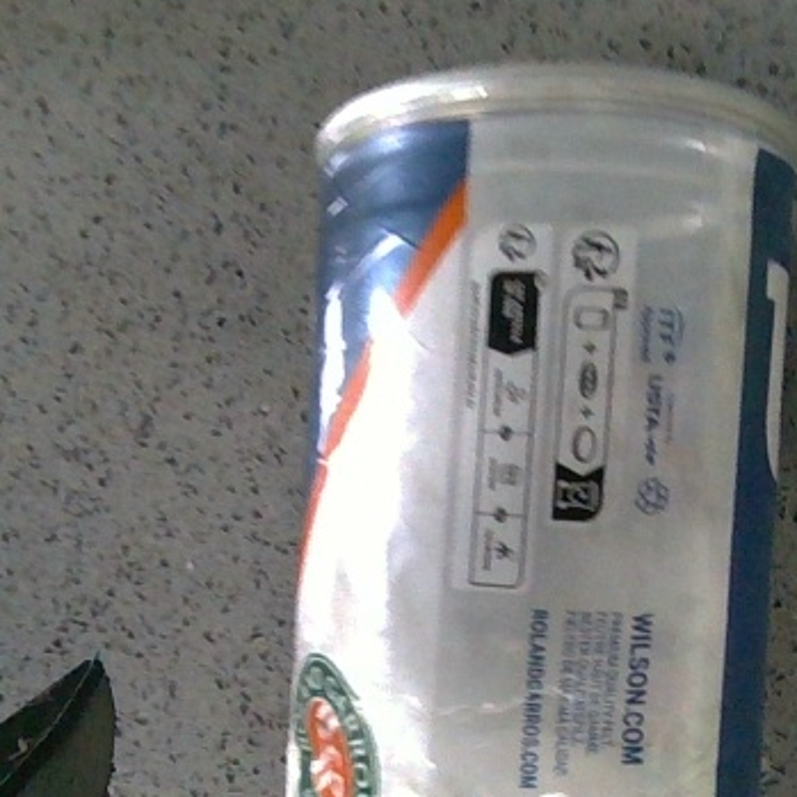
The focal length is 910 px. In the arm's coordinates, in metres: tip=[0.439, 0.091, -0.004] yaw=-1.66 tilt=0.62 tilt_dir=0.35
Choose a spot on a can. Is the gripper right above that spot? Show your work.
Can: pixel (528, 683)
Going straight down, the gripper lands at: (492, 674)
Error right in the image: about 0.004 m
Error up in the image: about -0.001 m
Image right, in the arm's axes = (cos(yaw), sin(yaw)) = (cos(-1.66), sin(-1.66)) = (-0.089, -0.996)
Image up, in the arm's axes = (-sin(yaw), cos(yaw)) = (0.996, -0.089)
Move = error right * image right + error up * image up = 0.004 * (-0.089, -0.996) + (-0.001) * (0.996, -0.089) = (-0.001, -0.004) m
Target = tip + move = (0.439, 0.091) + (-0.001, -0.004) = (0.438, 0.087) m
Distance to move = sqrt((-0.001)^2 + (-0.004)^2) = 0.004 m
Lined up (within 0.02 m)? 0.004 < 0.02, so yes
